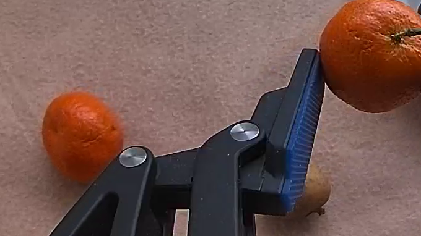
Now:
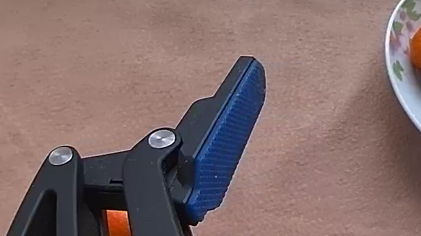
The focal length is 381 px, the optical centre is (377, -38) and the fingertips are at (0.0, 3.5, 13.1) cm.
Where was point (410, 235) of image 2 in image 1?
[399, 158]
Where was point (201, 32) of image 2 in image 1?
out of view
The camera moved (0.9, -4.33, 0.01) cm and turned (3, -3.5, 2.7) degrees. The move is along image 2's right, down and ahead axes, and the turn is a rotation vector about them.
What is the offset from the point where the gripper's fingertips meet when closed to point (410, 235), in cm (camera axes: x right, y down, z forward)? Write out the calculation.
Same point in image 1: (399, 158)
Lens distortion: too large to triangulate
Estimated depth ~ 17.6 cm
Right of the camera ~ 1.8 cm
Down from the camera ~ 15.6 cm
Offset = (right, down, depth) - fingertips = (1.8, 15.6, 17.6) - (0.0, 3.5, 13.1) = (1.8, 12.1, 4.5) cm
Is that point where the fingertips would close? no
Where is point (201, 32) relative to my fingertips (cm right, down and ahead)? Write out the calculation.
Same point in image 1: out of view, so can't triangulate
Estimated depth ~ 24.9 cm
Right of the camera ~ -12.6 cm
Down from the camera ~ 5.0 cm
Offset = (right, down, depth) - fingertips = (-12.6, 5.0, 24.9) - (0.0, 3.5, 13.1) = (-12.6, 1.5, 11.8) cm
Is that point where the fingertips would close? no
